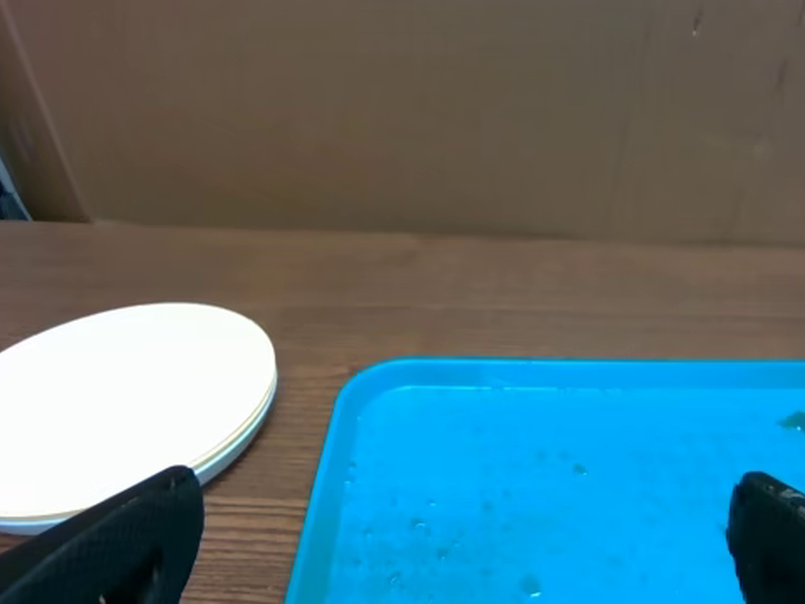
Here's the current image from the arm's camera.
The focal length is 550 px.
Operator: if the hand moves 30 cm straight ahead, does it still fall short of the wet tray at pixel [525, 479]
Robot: No
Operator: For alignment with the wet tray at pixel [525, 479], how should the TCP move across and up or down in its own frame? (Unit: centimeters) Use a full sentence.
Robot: Aligning the claw with the wet tray at pixel [525, 479] in the end effector's frame takes 3.3 cm to the right and 15.3 cm down.
